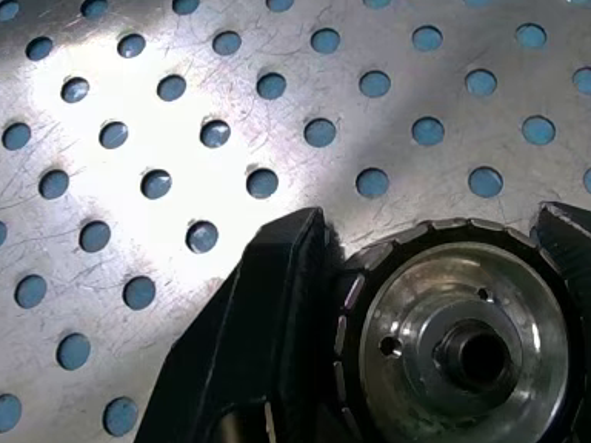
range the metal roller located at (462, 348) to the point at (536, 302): 0.013 metres
